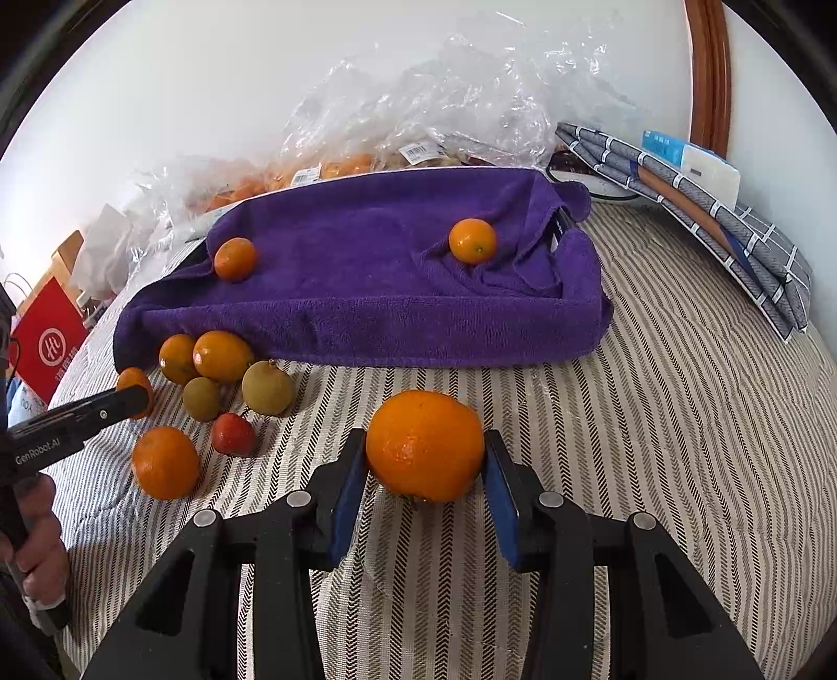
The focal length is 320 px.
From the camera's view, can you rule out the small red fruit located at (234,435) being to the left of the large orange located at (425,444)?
No.
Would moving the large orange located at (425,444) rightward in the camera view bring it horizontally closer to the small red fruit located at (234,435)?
No.
